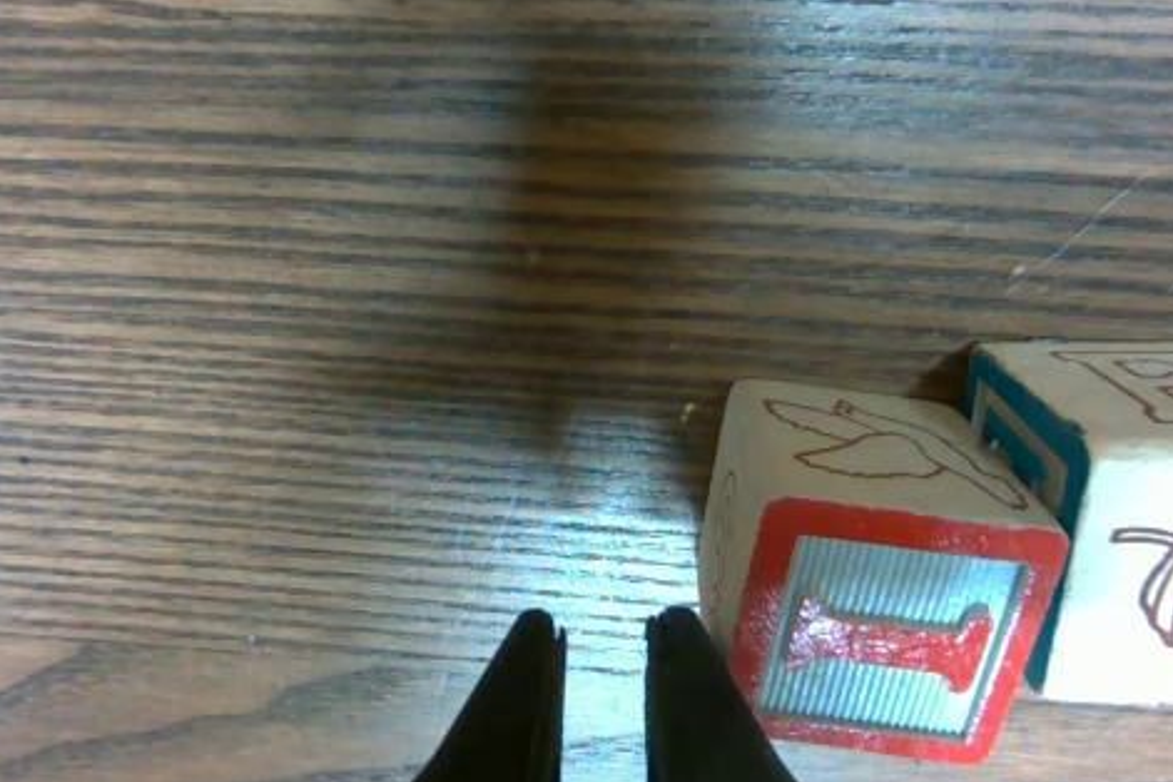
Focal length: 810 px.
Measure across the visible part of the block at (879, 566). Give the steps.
Actual size ≈ 4.1 cm
Edge pixels: (853, 748), (904, 398)
Size in the image = √((904 - 853)² + (748 - 398)²) = 354 px
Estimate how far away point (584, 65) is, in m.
0.09
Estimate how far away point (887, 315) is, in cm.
9.9
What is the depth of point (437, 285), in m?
0.10
